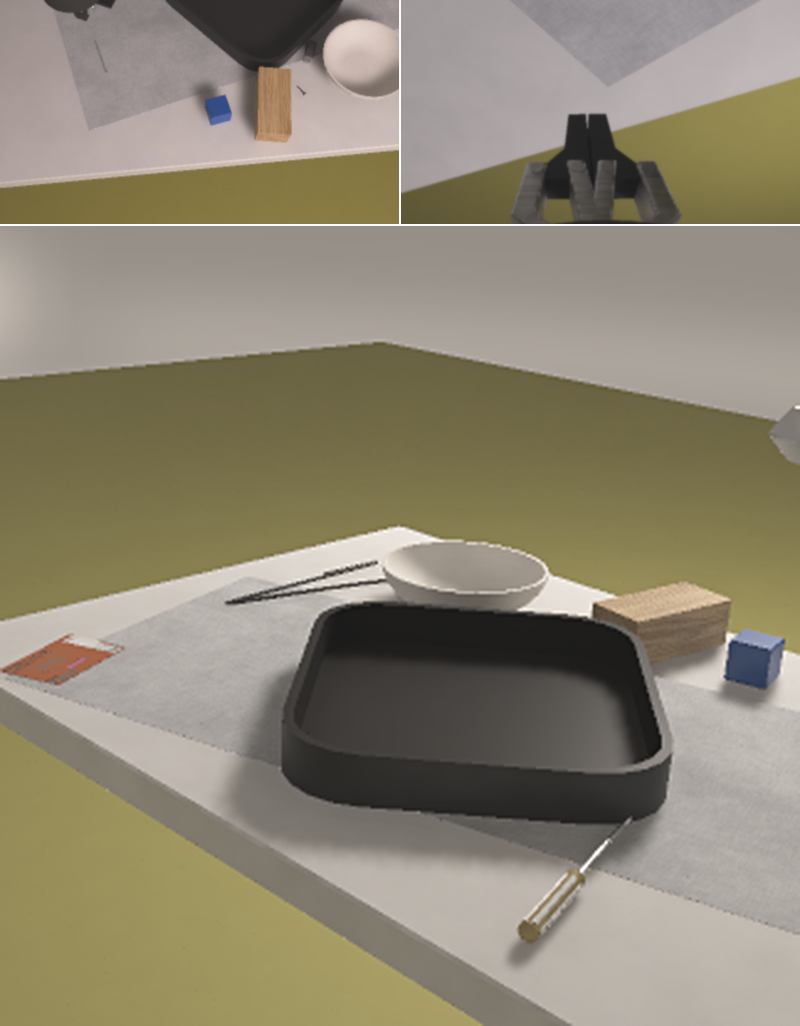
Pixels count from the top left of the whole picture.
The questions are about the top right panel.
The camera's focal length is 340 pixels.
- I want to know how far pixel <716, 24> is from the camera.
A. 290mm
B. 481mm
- A.
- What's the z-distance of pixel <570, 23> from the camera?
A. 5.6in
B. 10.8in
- B.
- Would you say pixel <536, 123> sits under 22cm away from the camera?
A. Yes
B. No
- B.
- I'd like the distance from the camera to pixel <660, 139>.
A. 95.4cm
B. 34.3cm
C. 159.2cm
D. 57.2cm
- C.
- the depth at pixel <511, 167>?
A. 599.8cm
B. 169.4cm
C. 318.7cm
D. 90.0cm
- B.
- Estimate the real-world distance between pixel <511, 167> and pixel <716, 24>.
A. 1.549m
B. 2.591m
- A.
